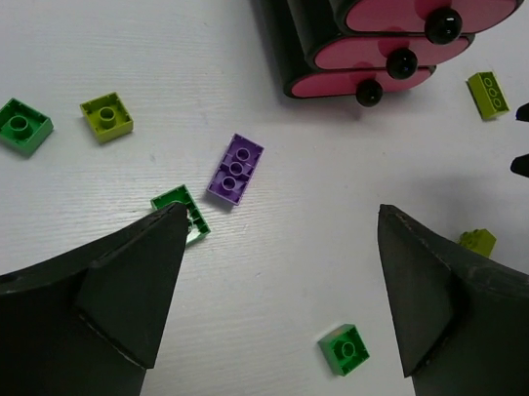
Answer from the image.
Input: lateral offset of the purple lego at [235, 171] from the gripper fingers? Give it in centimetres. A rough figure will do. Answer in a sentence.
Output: The horizontal offset in the image from the tool tip to the purple lego at [235, 171] is 5 cm left.
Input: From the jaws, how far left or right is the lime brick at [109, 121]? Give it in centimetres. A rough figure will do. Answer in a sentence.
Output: The horizontal offset in the image from the tool tip to the lime brick at [109, 121] is 15 cm left.
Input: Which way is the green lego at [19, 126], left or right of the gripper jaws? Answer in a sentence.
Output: To reach the green lego at [19, 126], the hand has to go left.
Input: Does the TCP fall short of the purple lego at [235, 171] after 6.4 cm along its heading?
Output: yes
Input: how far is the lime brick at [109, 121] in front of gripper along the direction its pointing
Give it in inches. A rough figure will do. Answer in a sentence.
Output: Ignoring sideways offset, the lime brick at [109, 121] is ahead of the fingertips along the gripper's pointing direction by 6 in.
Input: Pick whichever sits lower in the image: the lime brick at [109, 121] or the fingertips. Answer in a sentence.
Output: The fingertips are lower in the image.
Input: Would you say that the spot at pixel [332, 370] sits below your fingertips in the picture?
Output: Yes.
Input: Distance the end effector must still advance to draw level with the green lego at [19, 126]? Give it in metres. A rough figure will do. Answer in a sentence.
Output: The axial distance from the jaws to the green lego at [19, 126] is 0.14 m.
